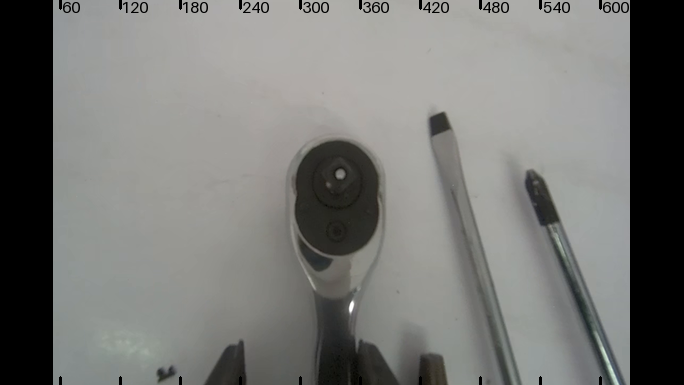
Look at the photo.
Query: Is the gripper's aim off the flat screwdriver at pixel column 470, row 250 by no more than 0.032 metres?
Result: No.
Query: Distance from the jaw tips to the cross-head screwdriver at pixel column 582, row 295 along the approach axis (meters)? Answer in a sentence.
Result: The axial distance from the jaws to the cross-head screwdriver at pixel column 582, row 295 is 0.015 metres.
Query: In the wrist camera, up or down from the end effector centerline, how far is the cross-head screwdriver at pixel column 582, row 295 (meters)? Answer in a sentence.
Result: In the gripper frame, the vertical correction needed to align with the cross-head screwdriver at pixel column 582, row 295 is 0.008 metres up.
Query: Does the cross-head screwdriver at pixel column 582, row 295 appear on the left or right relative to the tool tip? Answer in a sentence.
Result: The cross-head screwdriver at pixel column 582, row 295 is positioned to the gripper's right.
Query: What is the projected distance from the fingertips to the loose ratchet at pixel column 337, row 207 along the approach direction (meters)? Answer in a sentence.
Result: The axial distance from the jaws to the loose ratchet at pixel column 337, row 207 is 0.017 metres.
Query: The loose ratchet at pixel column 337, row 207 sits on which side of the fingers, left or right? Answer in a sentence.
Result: The loose ratchet at pixel column 337, row 207 lies to the gripper's right.
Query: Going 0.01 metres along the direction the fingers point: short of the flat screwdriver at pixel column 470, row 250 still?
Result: Yes.
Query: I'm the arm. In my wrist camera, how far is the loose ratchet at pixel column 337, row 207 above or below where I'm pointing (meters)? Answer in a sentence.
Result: In gripper coordinates, the vertical delta from the gripper's pointing axis to the loose ratchet at pixel column 337, row 207 is 0.036 metres up.
